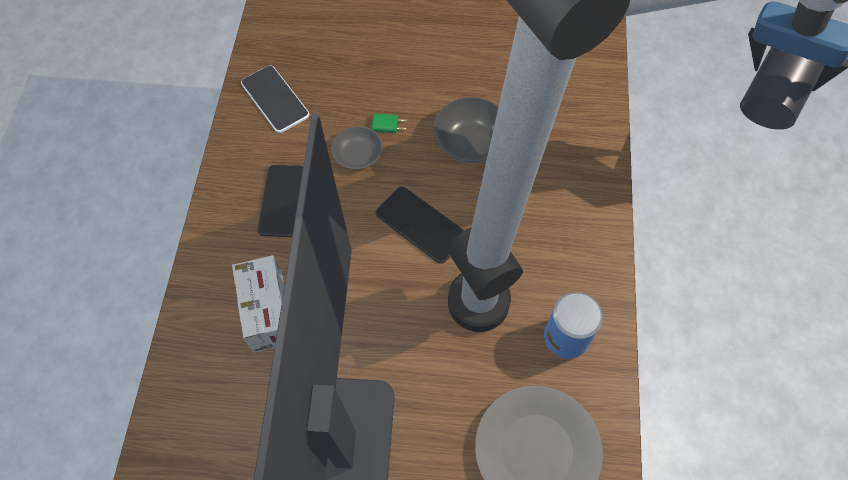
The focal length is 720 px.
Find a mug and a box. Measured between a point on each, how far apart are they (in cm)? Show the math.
Mug: at (782, 87), depth ≈ 104.1 cm
Box: at (259, 300), depth ≈ 113.0 cm
Difference across the image ≈ 84.3 cm
Depth difference = 113.0 - 104.1 = 8.9 cm
Distance = √(difference across the image² + depth difference²) = √(84.3² + 8.9²) = 84.8 cm
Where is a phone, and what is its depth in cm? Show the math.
Position in the image: (419, 223)
Opposite edges: (408, 239), (432, 207)
Size in the image = √((432 - 408)² + (239 - 207)²) = 40 px
Actual size ≈ 7.4 cm
Depth = focal length × actual size / size in the image = 720 × 7.4 / 40 = 133.2 cm
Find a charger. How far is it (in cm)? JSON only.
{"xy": [386, 123], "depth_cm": 134.8}
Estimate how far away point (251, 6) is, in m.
1.506
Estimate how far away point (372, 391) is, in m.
1.129
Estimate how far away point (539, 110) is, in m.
0.698
